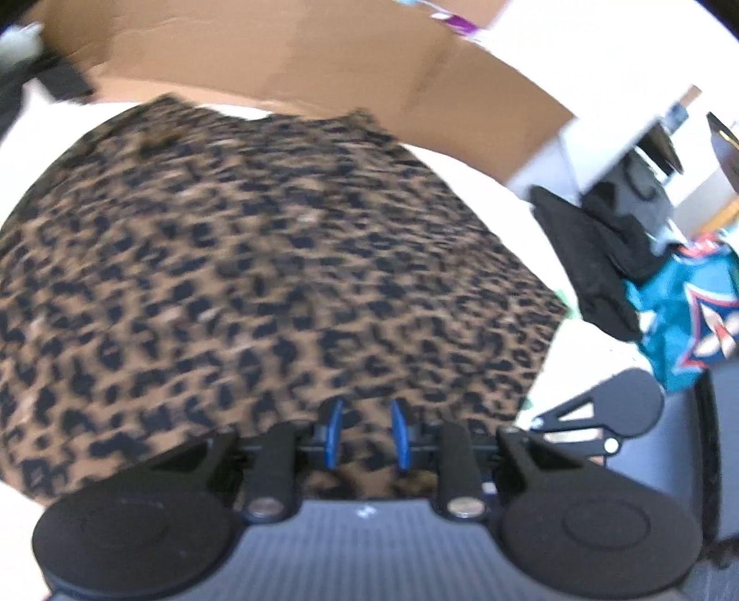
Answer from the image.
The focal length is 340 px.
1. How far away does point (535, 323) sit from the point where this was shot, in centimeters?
Depth: 38 centimeters.
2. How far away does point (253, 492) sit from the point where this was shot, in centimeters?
Depth: 7 centimeters.
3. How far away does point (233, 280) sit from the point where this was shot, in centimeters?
Depth: 22 centimeters.
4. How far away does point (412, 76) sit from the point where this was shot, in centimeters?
Depth: 42 centimeters.
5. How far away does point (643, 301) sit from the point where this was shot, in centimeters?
Depth: 59 centimeters.
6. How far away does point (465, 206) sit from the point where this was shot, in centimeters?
Depth: 44 centimeters.
